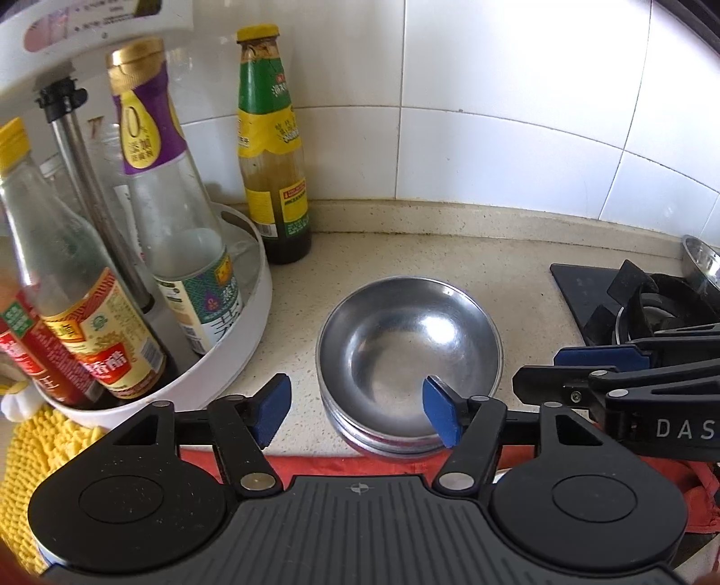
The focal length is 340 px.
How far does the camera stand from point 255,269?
29.8cm

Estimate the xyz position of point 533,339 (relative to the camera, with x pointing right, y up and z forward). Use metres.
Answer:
(0.180, -0.036, 0.316)

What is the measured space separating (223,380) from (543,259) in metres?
0.413

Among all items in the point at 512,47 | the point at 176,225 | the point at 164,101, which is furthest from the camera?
the point at 512,47

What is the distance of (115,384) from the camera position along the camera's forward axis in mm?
193

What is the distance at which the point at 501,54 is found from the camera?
0.877 feet

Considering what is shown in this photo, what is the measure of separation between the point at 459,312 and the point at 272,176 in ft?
0.724

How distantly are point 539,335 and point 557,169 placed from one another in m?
0.229

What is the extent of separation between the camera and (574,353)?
15.7 centimetres

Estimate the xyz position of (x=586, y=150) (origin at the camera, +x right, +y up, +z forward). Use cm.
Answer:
(30.2, 20.6, 33.7)

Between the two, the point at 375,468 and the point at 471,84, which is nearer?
the point at 375,468

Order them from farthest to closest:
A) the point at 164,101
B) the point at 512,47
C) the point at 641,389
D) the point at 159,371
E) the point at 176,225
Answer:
the point at 512,47, the point at 159,371, the point at 176,225, the point at 164,101, the point at 641,389

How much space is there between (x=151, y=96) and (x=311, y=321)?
0.819 ft

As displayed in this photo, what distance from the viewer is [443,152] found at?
0.365 m

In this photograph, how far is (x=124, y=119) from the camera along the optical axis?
125 millimetres

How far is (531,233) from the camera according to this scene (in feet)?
1.395

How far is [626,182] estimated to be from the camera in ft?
1.180

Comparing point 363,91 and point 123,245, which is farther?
point 363,91

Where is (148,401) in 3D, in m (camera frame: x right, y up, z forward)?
(-0.153, -0.070, 0.202)

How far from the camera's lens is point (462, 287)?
36.7 centimetres

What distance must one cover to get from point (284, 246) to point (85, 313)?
244 mm

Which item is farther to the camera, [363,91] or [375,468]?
[363,91]

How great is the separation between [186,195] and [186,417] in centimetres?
14.6
